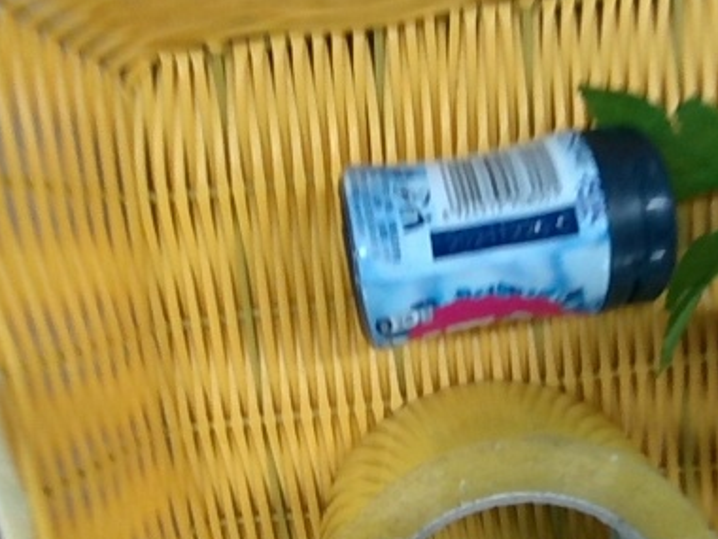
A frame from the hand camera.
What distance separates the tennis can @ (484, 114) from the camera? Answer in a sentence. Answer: I don't see the tennis can anywhere in the frame.
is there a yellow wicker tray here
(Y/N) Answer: Y
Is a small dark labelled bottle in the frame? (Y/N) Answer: Y
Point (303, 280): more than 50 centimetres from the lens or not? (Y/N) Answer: N
